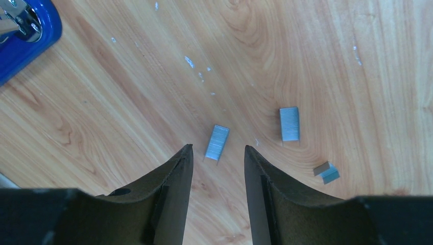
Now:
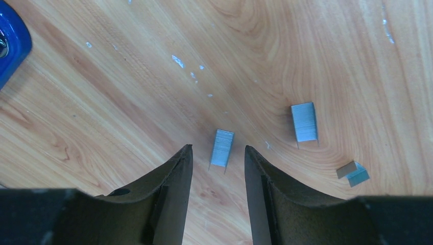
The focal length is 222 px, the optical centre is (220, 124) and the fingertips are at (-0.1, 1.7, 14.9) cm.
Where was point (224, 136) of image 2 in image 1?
[220, 131]
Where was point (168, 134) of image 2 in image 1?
[170, 126]
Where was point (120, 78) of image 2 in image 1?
[135, 71]
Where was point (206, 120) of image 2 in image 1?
[206, 116]
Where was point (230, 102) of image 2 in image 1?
[229, 101]
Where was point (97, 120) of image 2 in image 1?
[106, 108]
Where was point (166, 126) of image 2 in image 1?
[169, 118]
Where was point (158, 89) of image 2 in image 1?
[167, 84]
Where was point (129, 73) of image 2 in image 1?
[145, 68]
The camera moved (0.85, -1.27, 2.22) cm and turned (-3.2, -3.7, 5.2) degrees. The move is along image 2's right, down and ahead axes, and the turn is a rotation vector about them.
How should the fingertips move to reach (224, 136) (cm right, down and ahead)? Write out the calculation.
Match in image 1: (220, 131)
Lens distortion: small
Without the rotation = (220, 131) rotated by (3.2, 3.7, -5.2) degrees = (234, 118)
Disparity in y = 118 − 136 = -18 px
Pixels from centre = 118 − 124 = -6 px
Depth = (focal length × move down − pixels from centre × move ahead) / disparity = (222 × (-1.27) − (-6) × 2.22) / (-18) = (-281.94 − (-13.32)) / (-18) = -268.62 / (-18) = 14.9 cm
Right of the camera = (x − centre x) × depth / focal length = (224 − 220) × 14.9 / 222 = 0.3 cm
Down from the camera = (y − centre y) × depth / focal length = (136 − 124) × 14.9 / 222 = 0.8 cm
From the fingertips = (right, down, depth) − fingertips = (0.3, 0.8, 14.9) − (-0.1, 1.7, 14.9) = (0.4, -0.9, 0.0) cm
Would the fingertips close on that exact spot? maybe
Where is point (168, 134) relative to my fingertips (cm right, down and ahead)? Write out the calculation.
Match in image 1: (170, 126)
Lens distortion: small
Without the rotation = (170, 126) rotated by (3.2, 3.7, -5.2) degrees = (185, 117)
Disparity in x = 185 − 168 = 17 px
Pixels from centre = 185 − 220 = -35 px
Depth = (focal length × move right − pixels from centre × move ahead) / disparity = (222 × 0.85 − (-35) × 2.22) / 17 = (188.7 − (-77.7)) / 17 = 266.4 / 17 = 15.7 cm
Right of the camera = (x − centre x) × depth / focal length = (168 − 220) × 15.7 / 222 = -3.7 cm
Down from the camera = (y − centre y) × depth / focal length = (134 − 124) × 15.7 / 222 = 0.7 cm
From the fingertips = (right, down, depth) − fingertips = (-3.7, 0.7, 15.7) − (-0.1, 1.7, 14.9) = (-3.6, -1.0, 0.8) cm
Would the fingertips close on that exact spot? maybe
